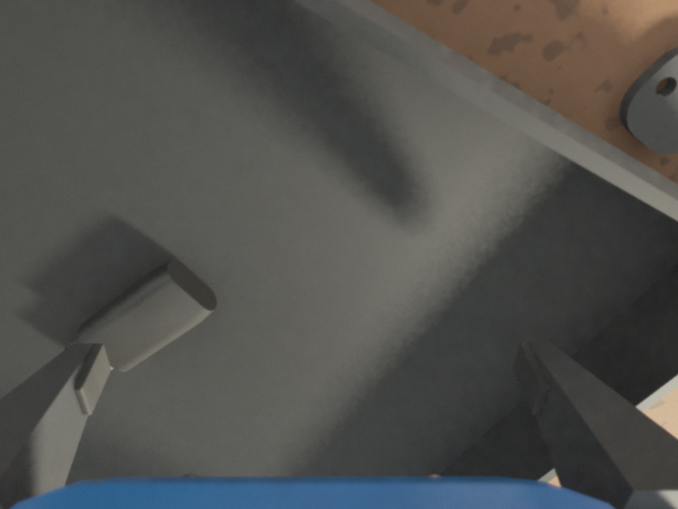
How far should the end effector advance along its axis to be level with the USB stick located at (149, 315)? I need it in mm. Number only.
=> 12
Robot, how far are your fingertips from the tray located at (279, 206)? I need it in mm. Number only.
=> 36
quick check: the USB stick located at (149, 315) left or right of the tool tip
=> left
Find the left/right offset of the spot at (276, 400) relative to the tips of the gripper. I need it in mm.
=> left 11
